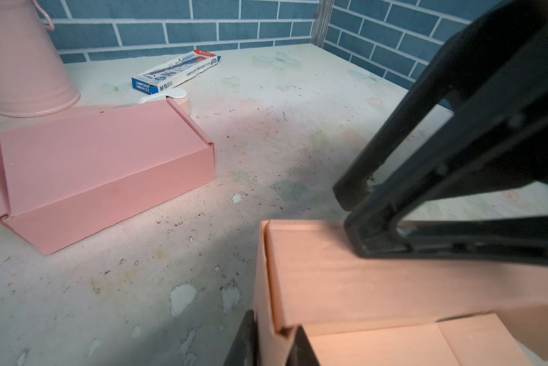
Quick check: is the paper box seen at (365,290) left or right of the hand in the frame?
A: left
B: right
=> B
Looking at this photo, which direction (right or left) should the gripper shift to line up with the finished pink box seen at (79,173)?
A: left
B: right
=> A
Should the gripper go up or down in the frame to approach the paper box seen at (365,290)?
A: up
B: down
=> A
